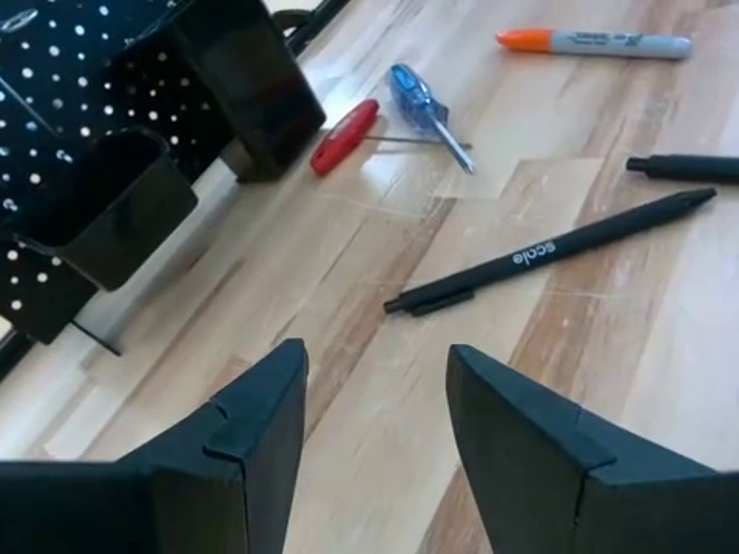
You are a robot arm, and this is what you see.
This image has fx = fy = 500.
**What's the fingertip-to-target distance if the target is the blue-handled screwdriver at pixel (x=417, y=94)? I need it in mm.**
It measures 285 millimetres.

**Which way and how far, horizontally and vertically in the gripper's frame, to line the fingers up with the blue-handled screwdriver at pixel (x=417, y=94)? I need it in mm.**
Move 49 millimetres right and 58 millimetres up.

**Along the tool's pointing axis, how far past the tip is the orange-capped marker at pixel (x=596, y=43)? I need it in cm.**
About 24 centimetres along the axis.

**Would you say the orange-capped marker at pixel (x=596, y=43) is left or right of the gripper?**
The answer is right.

